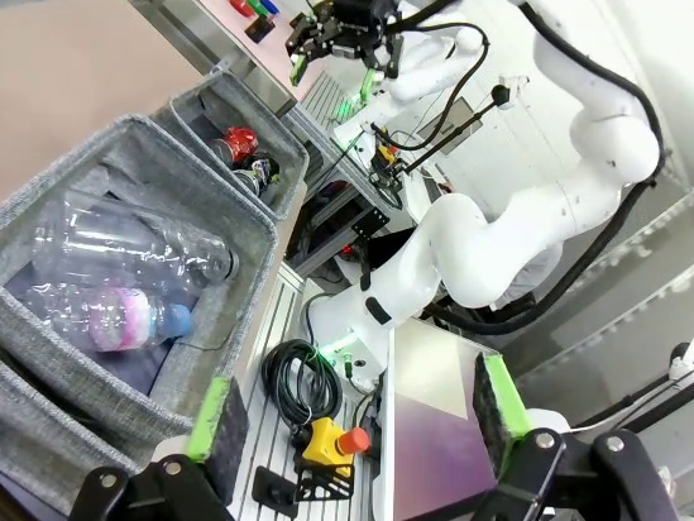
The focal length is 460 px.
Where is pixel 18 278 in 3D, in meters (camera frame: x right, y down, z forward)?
(-0.283, 0.016, 0.324)

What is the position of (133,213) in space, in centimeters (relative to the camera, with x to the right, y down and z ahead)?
(-24.2, -5.4, 48.1)

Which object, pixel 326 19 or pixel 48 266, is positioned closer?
pixel 48 266

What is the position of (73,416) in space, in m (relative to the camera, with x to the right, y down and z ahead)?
(-0.201, 0.116, 0.283)

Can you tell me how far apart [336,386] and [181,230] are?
44.3 centimetres

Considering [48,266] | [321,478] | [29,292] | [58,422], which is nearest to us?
[58,422]

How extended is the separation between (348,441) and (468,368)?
1.835ft

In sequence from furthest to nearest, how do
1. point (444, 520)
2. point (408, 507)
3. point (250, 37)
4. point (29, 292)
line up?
point (250, 37) → point (408, 507) → point (444, 520) → point (29, 292)

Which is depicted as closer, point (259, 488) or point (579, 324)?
point (259, 488)

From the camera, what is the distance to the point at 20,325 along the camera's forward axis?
0.786 ft

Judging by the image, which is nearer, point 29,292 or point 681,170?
point 29,292

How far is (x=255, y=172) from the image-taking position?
723 millimetres

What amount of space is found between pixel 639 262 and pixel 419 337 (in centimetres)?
285.7

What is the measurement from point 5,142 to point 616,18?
3.887 m

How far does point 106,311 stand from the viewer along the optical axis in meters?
0.347

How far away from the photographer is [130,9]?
75.6 cm

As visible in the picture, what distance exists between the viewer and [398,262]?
0.829 metres

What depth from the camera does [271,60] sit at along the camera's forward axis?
172.3 centimetres

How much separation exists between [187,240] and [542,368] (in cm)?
316.8

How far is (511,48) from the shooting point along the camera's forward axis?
3.100 metres

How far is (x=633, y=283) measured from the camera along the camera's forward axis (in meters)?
2.986

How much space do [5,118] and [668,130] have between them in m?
4.263

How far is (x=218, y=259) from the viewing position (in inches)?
21.10
